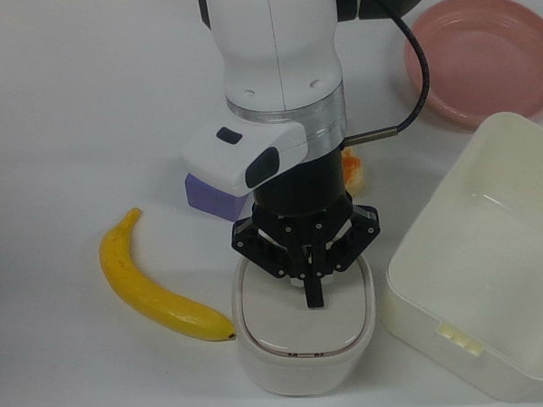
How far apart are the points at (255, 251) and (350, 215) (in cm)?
8.8
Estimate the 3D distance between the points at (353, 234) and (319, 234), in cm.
3.1
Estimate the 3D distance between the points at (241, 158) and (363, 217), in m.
0.153
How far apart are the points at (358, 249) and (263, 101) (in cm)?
18.3
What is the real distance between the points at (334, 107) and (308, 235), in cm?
13.5
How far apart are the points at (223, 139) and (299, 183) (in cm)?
7.1
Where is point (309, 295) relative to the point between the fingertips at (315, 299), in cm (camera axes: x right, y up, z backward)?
-0.6, 0.5, 1.9
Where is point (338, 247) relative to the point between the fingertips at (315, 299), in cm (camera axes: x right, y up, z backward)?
1.9, 4.8, 3.2
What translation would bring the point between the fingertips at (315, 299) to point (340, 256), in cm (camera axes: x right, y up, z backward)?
2.0, 4.0, 5.1
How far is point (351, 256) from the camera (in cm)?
69.3
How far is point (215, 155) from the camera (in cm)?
57.0
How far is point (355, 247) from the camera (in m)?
0.687
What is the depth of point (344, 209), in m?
0.661
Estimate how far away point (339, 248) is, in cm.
71.1
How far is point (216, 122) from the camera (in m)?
0.590
